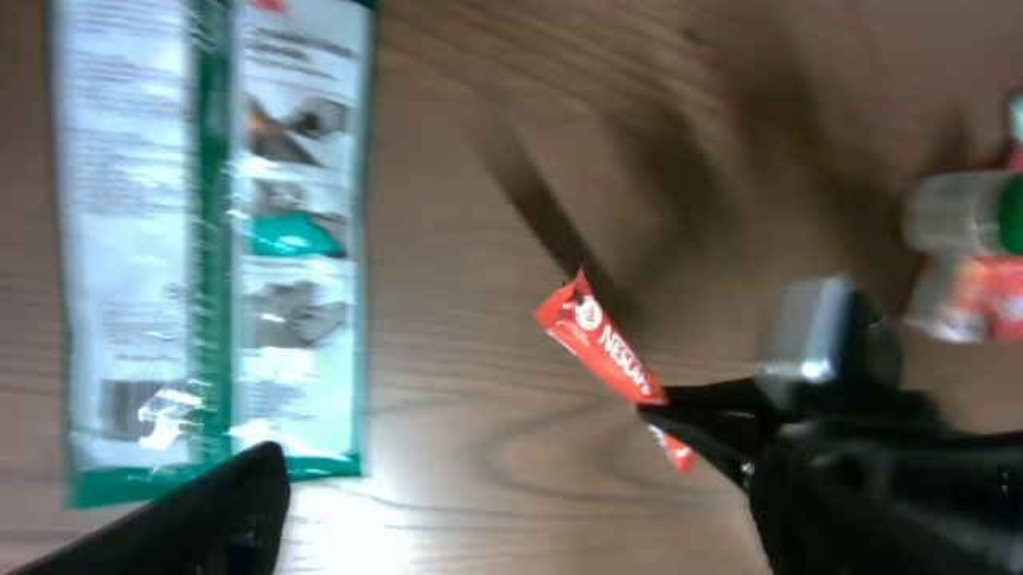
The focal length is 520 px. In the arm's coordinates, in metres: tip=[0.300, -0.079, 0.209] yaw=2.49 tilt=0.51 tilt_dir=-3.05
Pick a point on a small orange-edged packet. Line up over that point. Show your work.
Small orange-edged packet: pixel (573, 318)
Spot straight below the gripper: (369, 302)
Offset right in the picture ≈ 0.073 m
Offset up in the picture ≈ 0.005 m (measured in the arm's xy plane; from this camera angle, the point appears below the landing spot)
Picture right, in the arm's axes = (cos(yaw), sin(yaw)) = (cos(2.49), sin(2.49)) = (-0.795, 0.606)
Picture up, in the arm's axes = (-sin(yaw), cos(yaw)) = (-0.606, -0.795)
Move = offset right × picture right + offset up × picture up = 0.073 × (-0.795, 0.606) + 0.005 × (-0.606, -0.795) = (-0.061, 0.040) m
Target = tip + move = (0.300, -0.079) + (-0.061, 0.040) = (0.239, -0.039) m
Distance to move = √((-0.061)² + 0.040²) = 0.073 m
Already lined up (within 0.02 m)? 0.073 ≥ 0.02, so no
